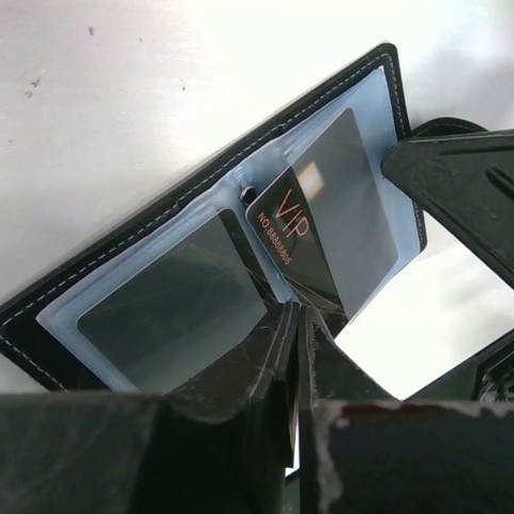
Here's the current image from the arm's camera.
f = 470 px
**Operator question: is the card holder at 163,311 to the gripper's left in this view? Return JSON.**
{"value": true}

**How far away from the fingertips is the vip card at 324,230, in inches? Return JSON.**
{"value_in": 1.6}

